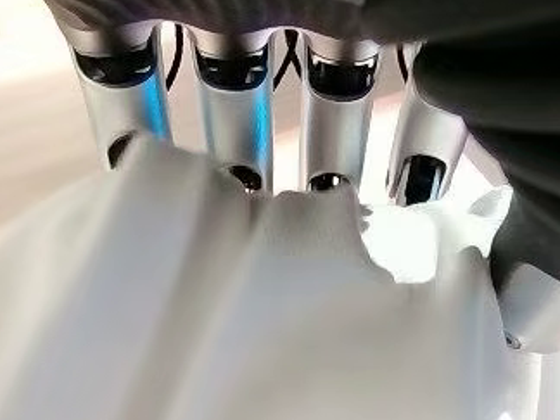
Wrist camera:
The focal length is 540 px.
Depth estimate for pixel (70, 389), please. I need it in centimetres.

about 8.5 centimetres

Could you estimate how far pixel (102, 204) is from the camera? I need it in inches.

about 4.0 inches

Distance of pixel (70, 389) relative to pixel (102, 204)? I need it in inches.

about 1.3 inches

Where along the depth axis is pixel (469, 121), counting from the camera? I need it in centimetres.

about 7.2 centimetres

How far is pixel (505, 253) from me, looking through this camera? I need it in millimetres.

about 91 millimetres

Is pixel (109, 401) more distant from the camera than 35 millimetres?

yes

